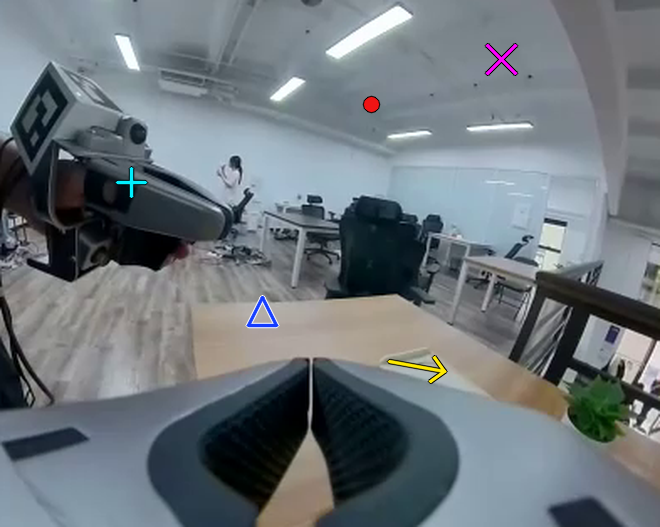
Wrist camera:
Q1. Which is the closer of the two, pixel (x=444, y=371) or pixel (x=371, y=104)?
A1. Pixel (x=444, y=371)

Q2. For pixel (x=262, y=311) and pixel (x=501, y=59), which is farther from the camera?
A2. Pixel (x=501, y=59)

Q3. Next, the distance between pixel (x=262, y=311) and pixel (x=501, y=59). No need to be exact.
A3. Approx. 484 cm

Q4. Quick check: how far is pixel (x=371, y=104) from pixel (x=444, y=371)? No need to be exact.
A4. Approx. 620 cm

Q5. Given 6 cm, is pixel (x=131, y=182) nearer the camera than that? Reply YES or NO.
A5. NO

